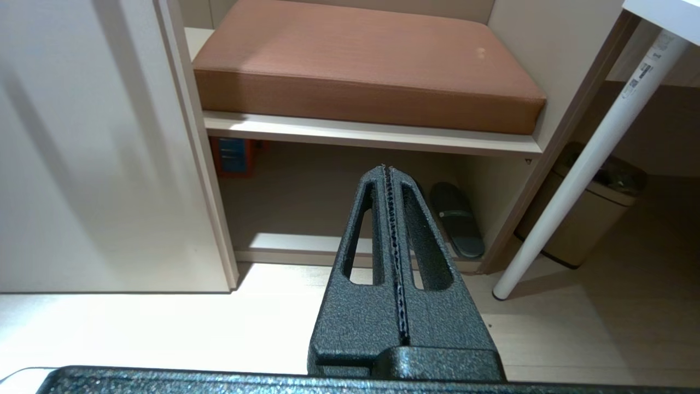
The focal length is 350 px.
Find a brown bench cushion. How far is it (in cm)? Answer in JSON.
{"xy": [297, 59], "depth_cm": 69.3}
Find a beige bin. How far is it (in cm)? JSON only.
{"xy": [611, 193], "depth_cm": 86.4}
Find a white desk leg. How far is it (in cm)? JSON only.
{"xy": [669, 45], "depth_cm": 49.0}
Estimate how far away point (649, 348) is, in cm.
89.9
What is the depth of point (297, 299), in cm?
89.8
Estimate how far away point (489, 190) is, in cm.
93.5
